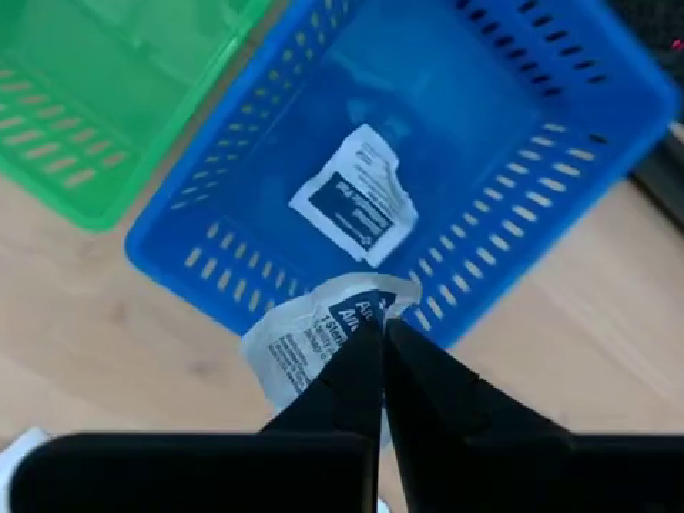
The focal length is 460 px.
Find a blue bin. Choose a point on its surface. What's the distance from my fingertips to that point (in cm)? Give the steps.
Where the fingertips would meet: at (377, 339), depth ≈ 10.9 cm
Blue bin: at (517, 99), depth ≈ 19.1 cm
Forward = object depth - fingertip depth = 19.1 - 10.9 = 8.2 cm
Right of the fingertips ≈ 6.6 cm
Down from the fingertips ≈ -8.5 cm
Distance = √(forward² + right² + down²) = √(8.2² + 6.6² + (-8.5)²) = 13.5 cm
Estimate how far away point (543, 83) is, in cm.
17.9
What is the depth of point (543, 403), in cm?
24.8
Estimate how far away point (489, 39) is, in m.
0.178
